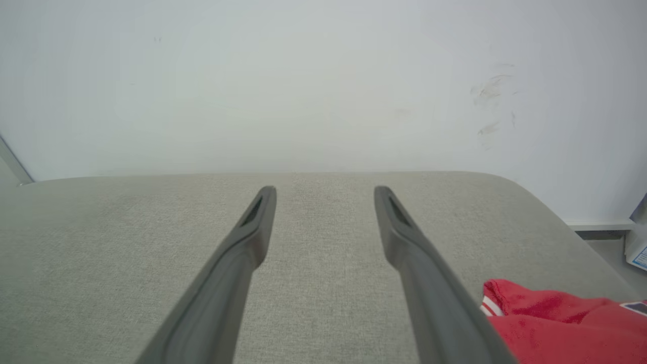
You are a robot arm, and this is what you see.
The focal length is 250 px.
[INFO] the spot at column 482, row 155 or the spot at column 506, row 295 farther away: the spot at column 482, row 155
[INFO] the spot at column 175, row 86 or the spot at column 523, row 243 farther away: the spot at column 175, row 86
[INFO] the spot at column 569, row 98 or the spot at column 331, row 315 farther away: the spot at column 569, row 98
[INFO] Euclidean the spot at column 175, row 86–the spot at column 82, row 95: 28 cm
